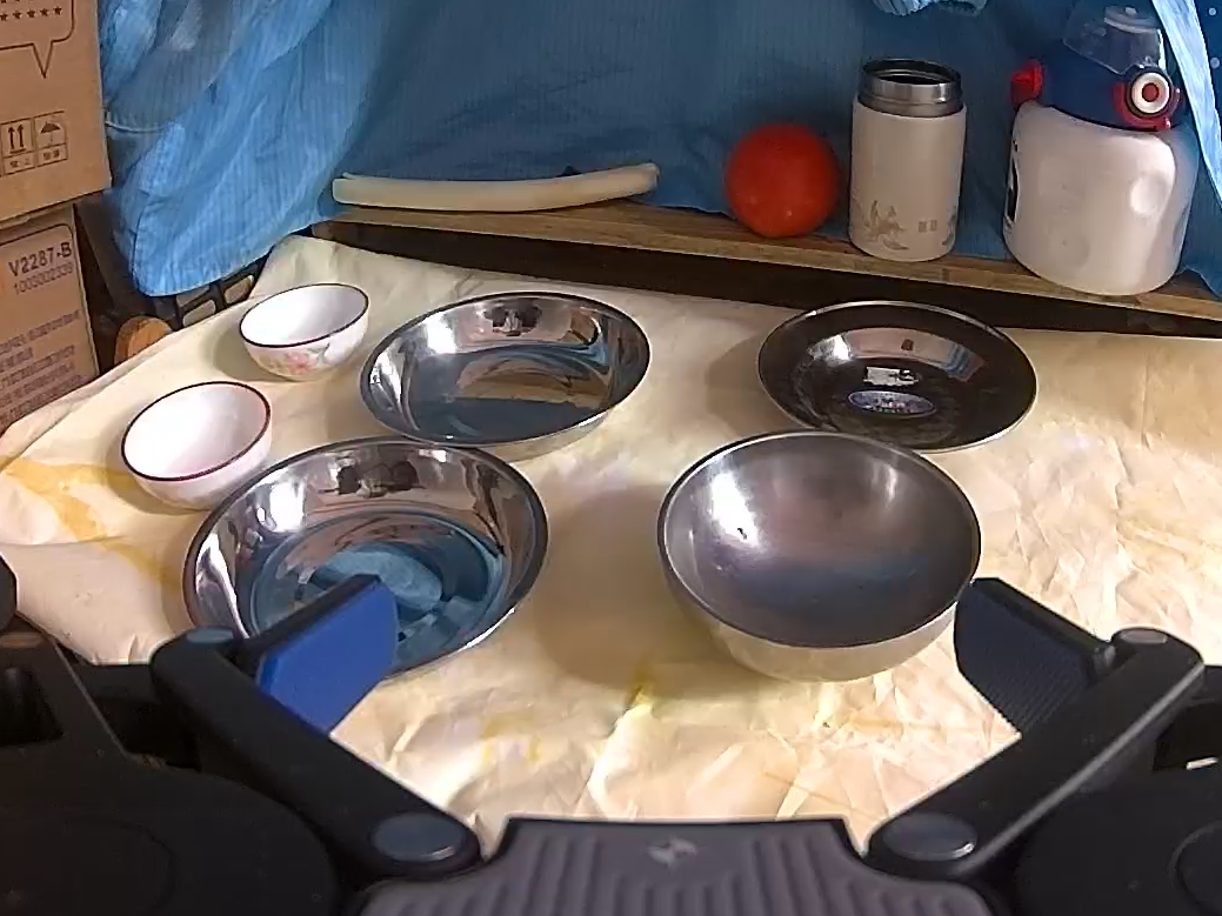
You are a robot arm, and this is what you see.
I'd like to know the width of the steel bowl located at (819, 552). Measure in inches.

5.0 inches

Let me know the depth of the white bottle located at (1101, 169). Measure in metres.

0.411 metres

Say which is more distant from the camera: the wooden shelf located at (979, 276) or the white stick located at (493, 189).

the white stick

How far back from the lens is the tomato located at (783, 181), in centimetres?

51.1 centimetres

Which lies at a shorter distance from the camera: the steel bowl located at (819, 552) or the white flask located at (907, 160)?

the steel bowl

